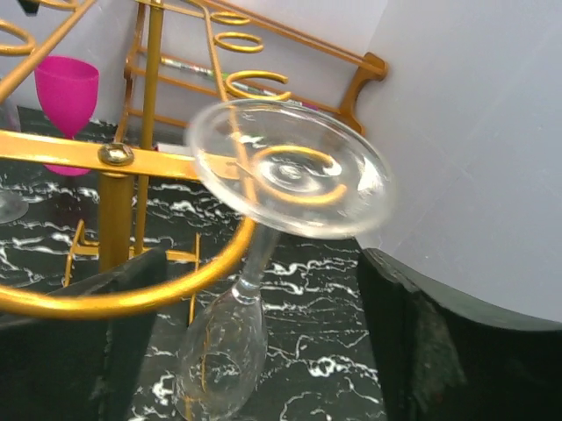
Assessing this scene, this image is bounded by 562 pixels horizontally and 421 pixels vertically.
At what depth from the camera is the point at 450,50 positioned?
0.589 m

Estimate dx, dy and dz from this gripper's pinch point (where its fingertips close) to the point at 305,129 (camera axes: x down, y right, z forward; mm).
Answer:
(-49, 17, -17)

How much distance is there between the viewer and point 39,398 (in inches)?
2.65

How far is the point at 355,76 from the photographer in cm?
80.6

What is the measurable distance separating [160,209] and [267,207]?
52.4cm

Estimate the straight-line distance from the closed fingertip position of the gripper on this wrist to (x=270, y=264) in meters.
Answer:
0.423

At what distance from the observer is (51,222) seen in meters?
0.481

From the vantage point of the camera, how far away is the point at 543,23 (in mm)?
457

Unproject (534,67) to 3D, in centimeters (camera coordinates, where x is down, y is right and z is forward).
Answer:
(-19.8, 34.1, 46.1)

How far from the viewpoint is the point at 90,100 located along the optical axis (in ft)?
1.673

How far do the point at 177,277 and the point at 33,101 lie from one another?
21.32 inches

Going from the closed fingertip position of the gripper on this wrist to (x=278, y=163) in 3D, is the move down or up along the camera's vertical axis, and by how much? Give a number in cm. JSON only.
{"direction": "up", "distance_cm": 3.4}

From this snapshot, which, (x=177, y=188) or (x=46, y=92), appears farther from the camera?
(x=177, y=188)

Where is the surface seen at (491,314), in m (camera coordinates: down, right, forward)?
(0.021, 0.044, 0.072)

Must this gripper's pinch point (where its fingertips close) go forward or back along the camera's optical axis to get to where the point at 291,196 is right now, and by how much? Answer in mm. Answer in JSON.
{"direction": "back", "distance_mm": 46}

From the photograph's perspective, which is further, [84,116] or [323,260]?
[323,260]

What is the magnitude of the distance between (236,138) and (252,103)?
0.022 m

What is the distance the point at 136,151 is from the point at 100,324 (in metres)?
0.050

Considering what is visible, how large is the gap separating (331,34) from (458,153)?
403 mm

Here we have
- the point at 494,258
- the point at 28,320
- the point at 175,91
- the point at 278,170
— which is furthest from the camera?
the point at 175,91

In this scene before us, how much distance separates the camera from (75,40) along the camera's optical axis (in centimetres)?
66.2

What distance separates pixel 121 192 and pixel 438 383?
10.2cm

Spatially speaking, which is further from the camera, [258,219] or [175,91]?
[175,91]

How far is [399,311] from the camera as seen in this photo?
0.102 m

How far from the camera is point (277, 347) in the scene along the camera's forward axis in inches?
17.80

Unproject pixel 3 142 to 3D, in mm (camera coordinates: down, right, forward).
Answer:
(-18, -71, 87)

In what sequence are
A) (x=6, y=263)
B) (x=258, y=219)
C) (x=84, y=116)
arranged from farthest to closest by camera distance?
1. (x=84, y=116)
2. (x=6, y=263)
3. (x=258, y=219)
